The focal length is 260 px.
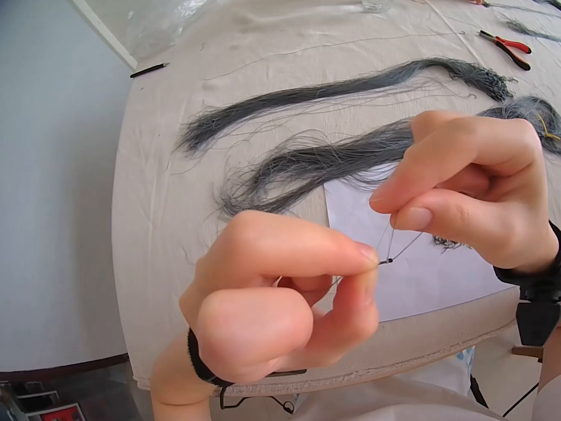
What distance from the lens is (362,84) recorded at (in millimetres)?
324

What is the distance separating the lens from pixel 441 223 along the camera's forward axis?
0.08 m

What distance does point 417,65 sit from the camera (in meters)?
0.31

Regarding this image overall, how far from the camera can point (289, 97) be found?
0.35 meters

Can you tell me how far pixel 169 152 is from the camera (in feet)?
1.26

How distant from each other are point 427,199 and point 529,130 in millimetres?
62

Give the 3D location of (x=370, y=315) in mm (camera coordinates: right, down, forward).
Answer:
(34, 41, 91)

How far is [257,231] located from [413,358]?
0.878ft

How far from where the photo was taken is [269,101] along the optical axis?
0.36 m

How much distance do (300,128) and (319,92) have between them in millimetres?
65

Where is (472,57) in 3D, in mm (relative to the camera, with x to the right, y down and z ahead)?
(313, -271, 297)

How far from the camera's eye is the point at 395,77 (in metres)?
0.31

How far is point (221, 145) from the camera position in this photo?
36.1 cm

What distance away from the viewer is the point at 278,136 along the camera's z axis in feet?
1.12

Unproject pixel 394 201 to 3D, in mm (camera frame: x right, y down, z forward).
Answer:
(39, -3, 84)
